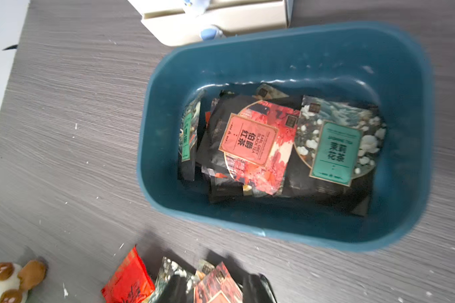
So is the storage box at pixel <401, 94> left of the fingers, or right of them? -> The answer is right.
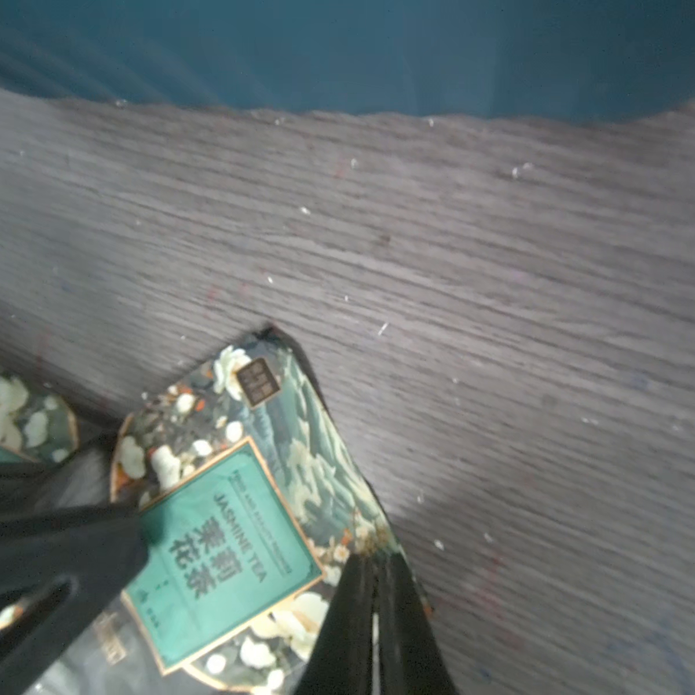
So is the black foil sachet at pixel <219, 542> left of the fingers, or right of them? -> The answer is left.
